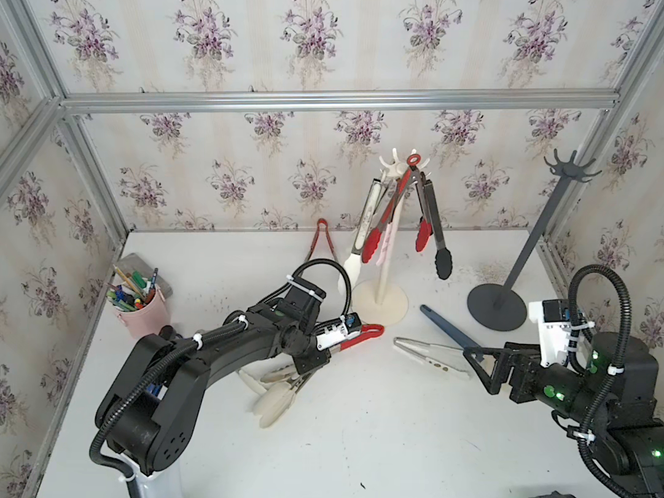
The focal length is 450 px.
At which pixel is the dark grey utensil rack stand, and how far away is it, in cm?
(486, 303), 110.4 cm
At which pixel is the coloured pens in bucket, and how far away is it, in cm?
(132, 291), 97.8 cm
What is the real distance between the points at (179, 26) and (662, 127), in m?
0.974
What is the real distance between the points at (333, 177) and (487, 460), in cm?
73.4
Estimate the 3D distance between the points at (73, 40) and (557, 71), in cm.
99.3
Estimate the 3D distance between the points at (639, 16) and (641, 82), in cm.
12.6
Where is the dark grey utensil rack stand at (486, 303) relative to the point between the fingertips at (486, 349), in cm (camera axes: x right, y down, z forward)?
14.6, -4.4, 40.2
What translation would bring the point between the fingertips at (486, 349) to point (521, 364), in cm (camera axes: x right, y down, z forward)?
1.0, 0.3, -10.2
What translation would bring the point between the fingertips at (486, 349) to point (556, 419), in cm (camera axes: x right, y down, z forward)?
5.8, 7.7, -10.1
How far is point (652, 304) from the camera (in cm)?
92.2
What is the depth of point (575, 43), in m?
0.909
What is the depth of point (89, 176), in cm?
108.1
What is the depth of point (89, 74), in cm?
93.4
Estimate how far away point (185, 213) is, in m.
1.228
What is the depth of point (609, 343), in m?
0.523
